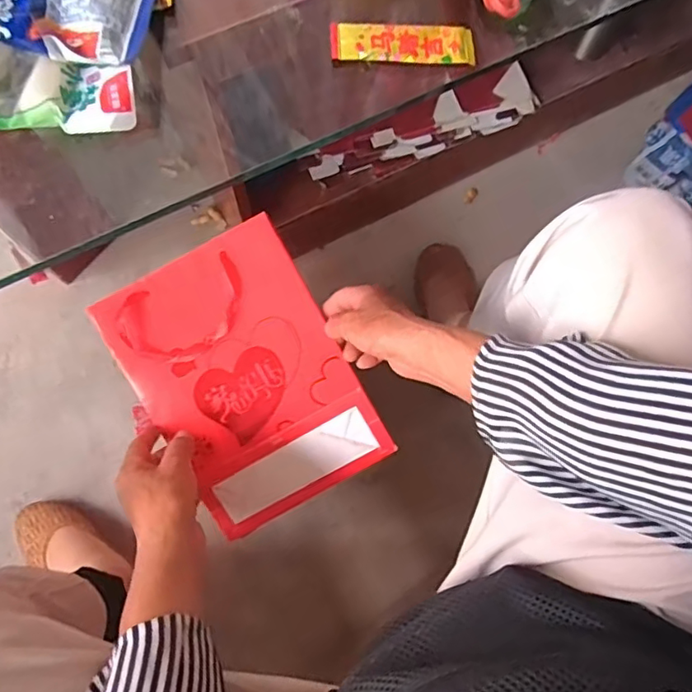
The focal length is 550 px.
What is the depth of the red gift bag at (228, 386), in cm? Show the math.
Endpoints: (173, 259), (306, 500)
True size ≈ 26.3 cm
Size in the image = √((306 - 173)² + (500 - 259)²) = 275 px
Depth = focal length · true size / size in the image = 550 · 26.3 / 275 = 52.6 cm
